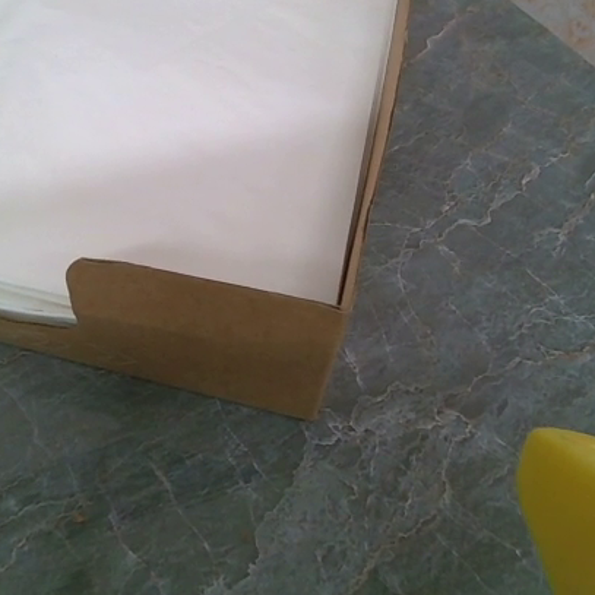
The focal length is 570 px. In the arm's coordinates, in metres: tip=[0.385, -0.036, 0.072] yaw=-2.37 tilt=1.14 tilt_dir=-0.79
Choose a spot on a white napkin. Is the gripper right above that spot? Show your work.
White napkin: pixel (75, 95)
Where the gripper would land: (240, 538)
Gap right in the image: about -0.053 m
Gap up in the image: about 0.129 m
Image right, in the arm's axes = (cos(yaw), sin(yaw)) = (cos(-2.37), sin(-2.37)) = (-0.717, -0.697)
Image up, in the arm's axes = (-sin(yaw), cos(yaw)) = (0.697, -0.717)
Move = gap right * image right + gap up * image up = -0.053 * (-0.717, -0.697) + 0.129 * (0.697, -0.717) = (0.128, -0.056) m
Goal = tip + move = (0.385, -0.036) + (0.128, -0.056) = (0.513, -0.092) m
Length of the move = sqrt(0.128^2 + (-0.056)^2) = 0.140 m
Lined up (within 0.02 m)? 0.140 >= 0.02, so no
